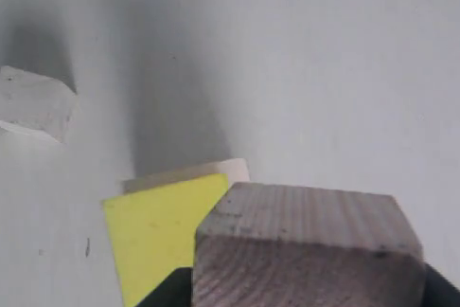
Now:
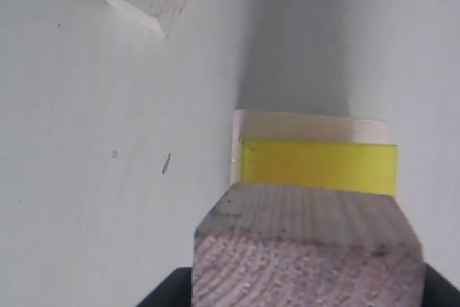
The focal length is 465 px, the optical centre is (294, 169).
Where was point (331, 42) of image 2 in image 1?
[203, 107]
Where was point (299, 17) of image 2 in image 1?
[171, 95]
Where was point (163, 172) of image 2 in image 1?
[86, 255]
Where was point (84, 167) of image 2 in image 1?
[16, 271]
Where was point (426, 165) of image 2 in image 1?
[312, 183]
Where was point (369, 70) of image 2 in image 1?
[241, 120]
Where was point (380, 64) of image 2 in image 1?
[249, 113]
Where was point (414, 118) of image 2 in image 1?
[290, 148]
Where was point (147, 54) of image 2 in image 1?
[48, 161]
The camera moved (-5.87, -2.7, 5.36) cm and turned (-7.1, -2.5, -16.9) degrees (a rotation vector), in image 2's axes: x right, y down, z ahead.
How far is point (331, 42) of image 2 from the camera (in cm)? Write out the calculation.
Same point in image 1: (203, 107)
Lens distortion: small
Without the rotation = (203, 107) rotated by (7.1, 2.5, 16.9) degrees = (252, 27)
Shift in x = 252 - 331 = -79 px
Pixels from centre = 252 - 294 = -42 px
Depth = (focal length * move right - pixels from centre * move ahead) / shift = (465 * (-5.87) - (-42) * 5.36) / (-79) = (-2729.55 - (-225.12)) / (-79) = -2504.43 / (-79) = 31.7 cm
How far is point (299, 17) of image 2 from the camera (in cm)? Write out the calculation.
Same point in image 1: (171, 95)
Lens distortion: small
Without the rotation = (171, 95) rotated by (7.1, 2.5, 16.9) degrees = (224, 5)
Shift in x = 224 - 299 = -75 px
Pixels from centre = 224 - 294 = -70 px
Depth = (focal length * move right - pixels from centre * move ahead) / shift = (465 * (-5.87) - (-70) * 5.36) / (-75) = (-2729.55 - (-375.2)) / (-75) = -2354.35 / (-75) = 31.4 cm
